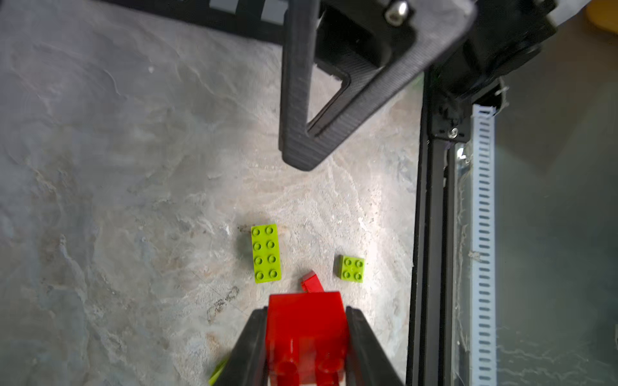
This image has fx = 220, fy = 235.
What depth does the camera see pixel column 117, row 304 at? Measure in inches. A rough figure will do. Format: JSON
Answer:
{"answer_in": 12}
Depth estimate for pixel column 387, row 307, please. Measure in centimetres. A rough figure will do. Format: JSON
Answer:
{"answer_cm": 32}
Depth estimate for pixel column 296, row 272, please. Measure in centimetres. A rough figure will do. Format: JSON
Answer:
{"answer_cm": 32}
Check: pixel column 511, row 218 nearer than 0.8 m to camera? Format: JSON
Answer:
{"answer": true}
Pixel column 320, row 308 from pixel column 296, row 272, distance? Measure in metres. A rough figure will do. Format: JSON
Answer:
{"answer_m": 0.24}
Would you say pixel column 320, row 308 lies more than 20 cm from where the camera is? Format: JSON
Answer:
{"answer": false}
